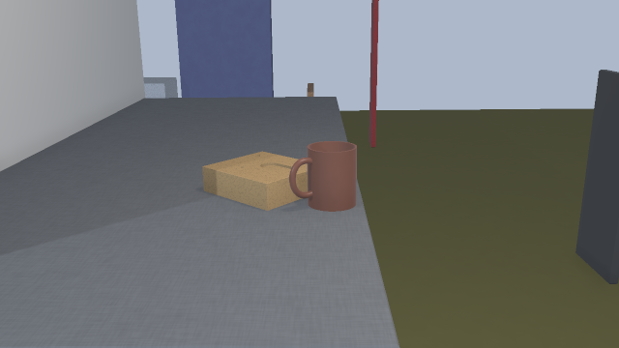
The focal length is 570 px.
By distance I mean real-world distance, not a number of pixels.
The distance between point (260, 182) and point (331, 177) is 4.2 inches.
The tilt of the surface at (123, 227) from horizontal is 0°.
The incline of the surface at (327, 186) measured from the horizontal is 90°.
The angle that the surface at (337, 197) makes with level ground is 90°.
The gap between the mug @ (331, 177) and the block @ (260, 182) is 0.6 inches.
